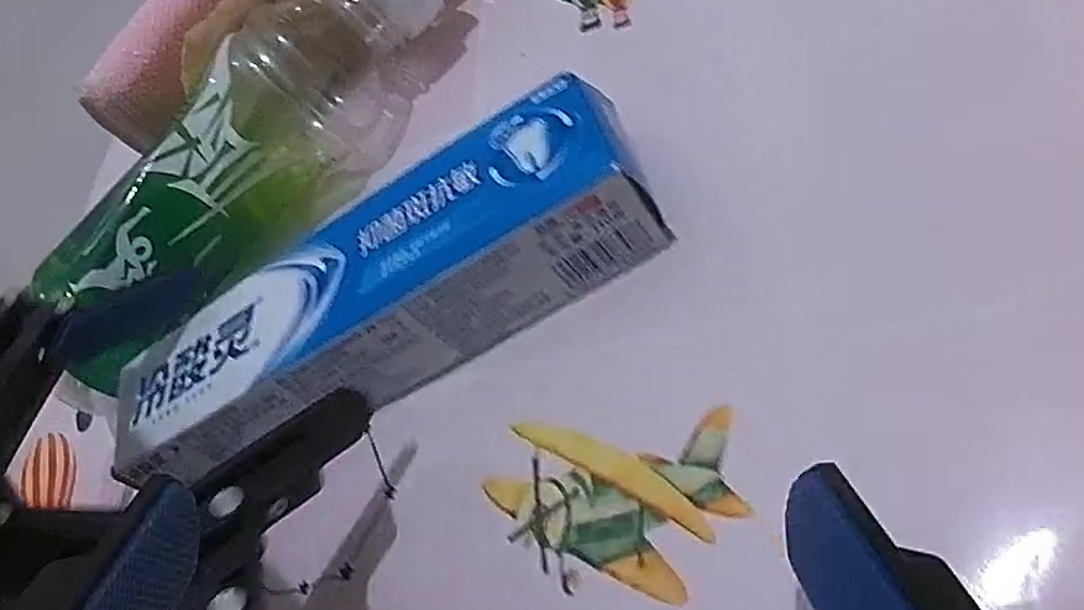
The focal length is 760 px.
<question>Using the bottle @ (297, 113) as the anchor, say whether the blue toothpaste box @ (530, 208) is right or left of it in the image.
(a) left
(b) right</question>
<answer>(b)</answer>
<question>Direction check: does moving the blue toothpaste box @ (530, 208) to the pink ribbed roll @ (132, 90) mean going left or right in the image?
(a) right
(b) left</question>
<answer>(b)</answer>
<question>Is the blue toothpaste box @ (530, 208) narrow enough to fit between fingers that open to 4 in?
(a) Yes
(b) No</question>
<answer>(a)</answer>
<question>In this photo, which way must the blue toothpaste box @ (530, 208) travel vertically to reach the bottle @ (297, 113): up or down?
(a) up
(b) down</question>
<answer>(a)</answer>
<question>Which is it for the pink ribbed roll @ (132, 90) to reach the blue toothpaste box @ (530, 208): farther from the camera, or closer to it?
(a) farther
(b) closer</question>
<answer>(b)</answer>
<question>in the photo, does the blue toothpaste box @ (530, 208) have to go down or up to get to the pink ribbed roll @ (132, 90)?
(a) down
(b) up</question>
<answer>(b)</answer>
